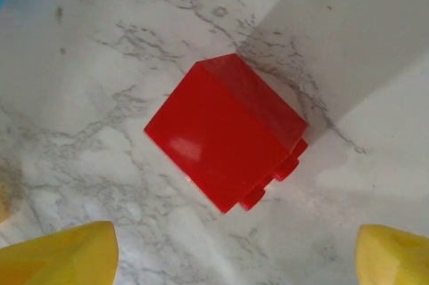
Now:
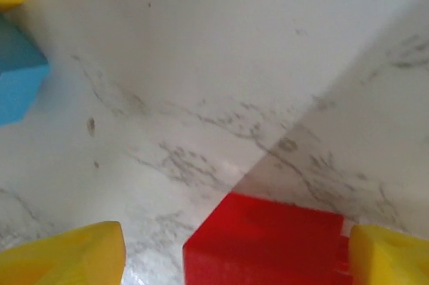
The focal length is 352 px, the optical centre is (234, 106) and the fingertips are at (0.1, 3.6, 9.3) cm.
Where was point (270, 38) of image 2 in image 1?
out of view
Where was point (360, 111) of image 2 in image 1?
out of view
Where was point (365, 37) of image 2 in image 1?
out of view
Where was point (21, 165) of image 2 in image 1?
out of view
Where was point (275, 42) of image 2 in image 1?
out of view
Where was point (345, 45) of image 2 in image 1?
out of view
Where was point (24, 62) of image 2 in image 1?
out of view
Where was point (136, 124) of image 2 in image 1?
[97, 7]
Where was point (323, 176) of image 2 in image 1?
[247, 36]
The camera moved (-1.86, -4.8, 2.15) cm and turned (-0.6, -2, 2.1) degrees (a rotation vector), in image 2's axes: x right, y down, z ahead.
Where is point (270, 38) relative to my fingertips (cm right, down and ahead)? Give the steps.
Match in image 1: out of view, so can't triangulate
Depth by eye ≈ 10.2 cm
Right of the camera = (x − centre x) × depth ÷ focal length = (270 − 234) × 10.2 ÷ 352 = 1.0 cm
Down from the camera = (y − centre y) × depth ÷ focal length = (38 − 106) × 10.2 ÷ 352 = -2.0 cm
Offset = (right, down, depth) − fingertips = (1.0, -2.0, 10.2) − (0.1, 3.6, 9.3) = (0.9, -5.6, 0.9) cm
Between the fingers? no
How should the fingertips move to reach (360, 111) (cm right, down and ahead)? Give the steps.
Match in image 1: out of view, so can't triangulate
Depth by eye ≈ 9.7 cm
Right of the camera = (x − centre x) × depth ÷ focal length = (360 − 234) × 9.7 ÷ 352 = 3.5 cm
Down from the camera = (y − centre y) × depth ÷ focal length = (111 − 106) × 9.7 ÷ 352 = 0.1 cm
Offset = (right, down, depth) − fingertips = (3.5, 0.1, 9.7) − (0.1, 3.6, 9.3) = (3.4, -3.5, 0.4) cm
Between the fingers? no
